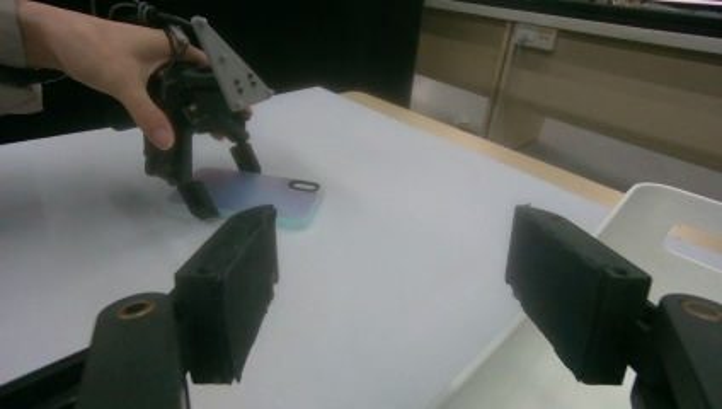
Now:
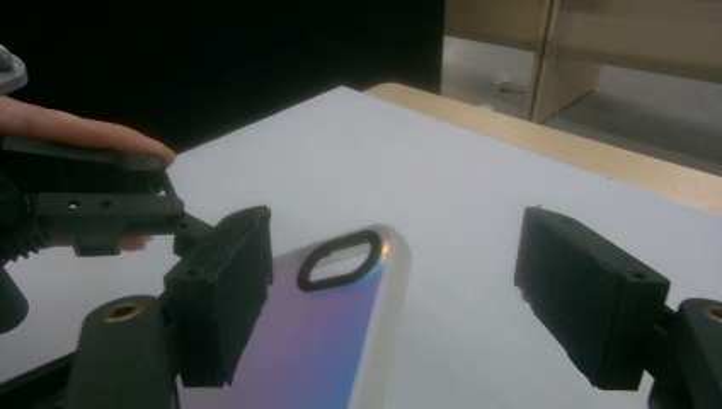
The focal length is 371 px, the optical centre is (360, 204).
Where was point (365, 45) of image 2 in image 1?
[342, 69]
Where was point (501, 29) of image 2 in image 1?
[462, 75]
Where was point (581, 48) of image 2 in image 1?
[526, 100]
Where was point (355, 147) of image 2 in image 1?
[324, 127]
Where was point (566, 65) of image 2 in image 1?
[514, 113]
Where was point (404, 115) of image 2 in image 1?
[365, 111]
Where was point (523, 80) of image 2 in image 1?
[478, 123]
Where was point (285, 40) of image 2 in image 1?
[271, 51]
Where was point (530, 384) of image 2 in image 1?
[417, 253]
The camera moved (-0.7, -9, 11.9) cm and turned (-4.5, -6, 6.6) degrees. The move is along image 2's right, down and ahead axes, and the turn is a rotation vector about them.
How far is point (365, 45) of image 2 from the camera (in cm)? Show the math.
Same point in image 1: (342, 69)
Lens distortion: small
Corrected for the turn = (342, 69) rotated by (4.5, 6, -6.6) degrees = (363, 36)
Shift in y = 36 − 45 = -9 px, too small to triangulate
Depth by eye ≈ 146.7 cm
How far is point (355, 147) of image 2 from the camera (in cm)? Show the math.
Same point in image 1: (324, 127)
Lens distortion: small
Corrected for the turn = (324, 127) rotated by (4.5, 6, -6.6) degrees = (352, 99)
Shift in y = 99 − 147 = -48 px
Pixels from centre = 99 − 204 = -105 px
Depth = (focal length × move down − pixels from centre × move ahead) / shift = (371 × (-9) − (-105) × 11.9) / (-48) = (-3339 − (-1249.5)) / (-48) = -2089.5 / (-48) = 43.5 cm
